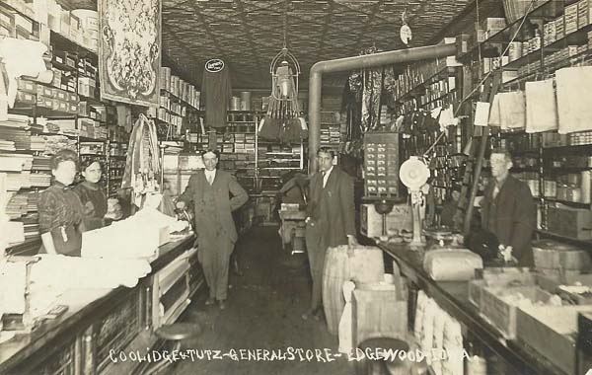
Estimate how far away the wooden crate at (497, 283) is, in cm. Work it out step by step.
Endpoints: (468, 297), (533, 272)
Physical size ~ 30.7 cm
Apparent size = sqrt((533 - 468)**2 + (297 - 272)**2) = 70 px
Focal length ~ 510 px
Distance = focal length * physical size / apparent size = 510 * 30.7 / 70 = 223.7 cm
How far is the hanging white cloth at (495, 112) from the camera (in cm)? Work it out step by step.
Endpoints: (495, 95), (495, 126)
Physical size ~ 25.1 cm
Apparent size = 126 - 95 = 31 px
Distance = focal length * physical size / apparent size = 510 * 25.1 / 31 = 412.9 cm
